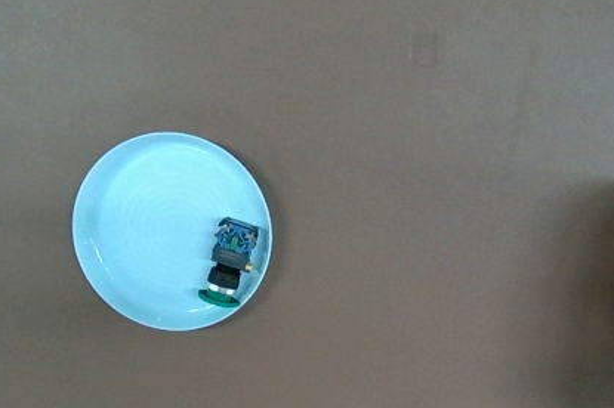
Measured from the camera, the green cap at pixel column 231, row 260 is 51.1 centimeters away.
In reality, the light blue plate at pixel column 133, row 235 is 18.2 centimeters wide.
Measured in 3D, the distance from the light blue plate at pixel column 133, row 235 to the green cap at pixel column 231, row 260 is 10.2 centimeters.
